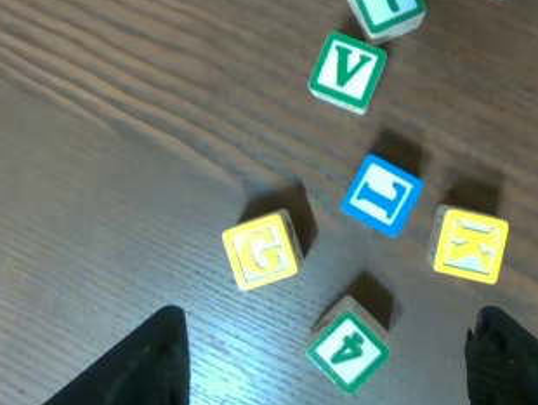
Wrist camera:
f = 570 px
### If I drag the yellow block at (262,249) straight away from the blue cube at (382,193), which way does it move in the image, right or left?
Left.

### Would moving the blue cube at (382,193) a bit to the right, as the camera sees it, bring it sideways closer to the yellow block at (262,249)?
No.

